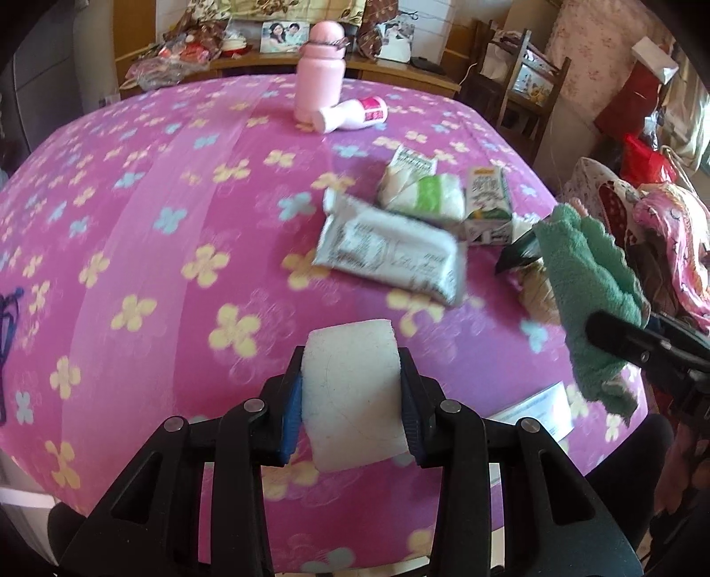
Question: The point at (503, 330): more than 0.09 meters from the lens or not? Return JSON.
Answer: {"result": true}

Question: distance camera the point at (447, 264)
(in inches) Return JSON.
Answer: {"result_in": 8.4}

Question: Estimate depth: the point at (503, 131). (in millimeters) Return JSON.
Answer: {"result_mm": 1117}

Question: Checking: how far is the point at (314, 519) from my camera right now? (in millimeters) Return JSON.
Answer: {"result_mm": 116}

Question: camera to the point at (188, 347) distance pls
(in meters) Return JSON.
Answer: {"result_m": 0.160}

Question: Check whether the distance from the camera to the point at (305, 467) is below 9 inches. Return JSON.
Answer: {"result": true}

